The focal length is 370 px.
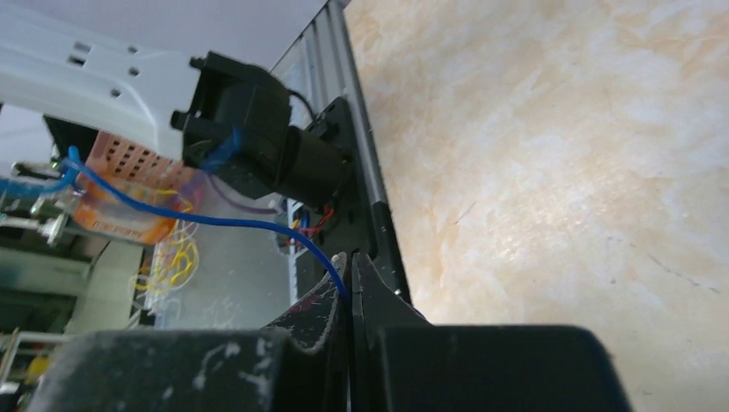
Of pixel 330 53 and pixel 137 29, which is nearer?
pixel 330 53

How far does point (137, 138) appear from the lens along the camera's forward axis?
25.7 cm

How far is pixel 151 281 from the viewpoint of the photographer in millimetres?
691

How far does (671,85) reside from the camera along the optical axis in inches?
7.27

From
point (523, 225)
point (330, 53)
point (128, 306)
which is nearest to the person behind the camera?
point (523, 225)

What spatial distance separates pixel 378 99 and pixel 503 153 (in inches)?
6.37

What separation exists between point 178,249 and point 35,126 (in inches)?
13.04

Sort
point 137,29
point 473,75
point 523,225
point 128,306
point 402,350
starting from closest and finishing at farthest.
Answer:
1. point 402,350
2. point 523,225
3. point 473,75
4. point 137,29
5. point 128,306

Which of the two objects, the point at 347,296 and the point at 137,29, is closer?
the point at 347,296

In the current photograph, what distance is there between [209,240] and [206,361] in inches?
22.46

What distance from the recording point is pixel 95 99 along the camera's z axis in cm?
23.4

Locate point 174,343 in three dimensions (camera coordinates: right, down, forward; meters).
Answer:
(-0.017, 0.012, 0.032)

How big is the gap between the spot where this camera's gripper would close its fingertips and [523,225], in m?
0.121

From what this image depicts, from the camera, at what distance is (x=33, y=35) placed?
22.4cm

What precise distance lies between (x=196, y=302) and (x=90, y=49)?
0.376 metres

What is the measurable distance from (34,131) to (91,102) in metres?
0.578

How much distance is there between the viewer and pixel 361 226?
0.311 m

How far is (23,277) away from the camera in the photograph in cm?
368.3

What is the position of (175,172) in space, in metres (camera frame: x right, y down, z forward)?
(-0.352, -0.068, 0.690)

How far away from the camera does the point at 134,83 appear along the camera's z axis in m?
0.240

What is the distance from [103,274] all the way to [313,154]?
4.810 metres

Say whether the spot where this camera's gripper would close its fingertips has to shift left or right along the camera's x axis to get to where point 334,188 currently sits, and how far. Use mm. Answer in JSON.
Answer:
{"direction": "left", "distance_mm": 23}

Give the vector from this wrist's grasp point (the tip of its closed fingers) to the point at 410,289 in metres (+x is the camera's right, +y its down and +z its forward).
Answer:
(0.037, 0.038, 0.118)

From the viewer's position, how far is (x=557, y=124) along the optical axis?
22.3 cm

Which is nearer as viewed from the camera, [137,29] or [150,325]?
[137,29]

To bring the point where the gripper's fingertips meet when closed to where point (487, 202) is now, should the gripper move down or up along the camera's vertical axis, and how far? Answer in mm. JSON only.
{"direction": "up", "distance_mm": 24}

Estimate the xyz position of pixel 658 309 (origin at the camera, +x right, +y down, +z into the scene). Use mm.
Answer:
(130, 45, 162)
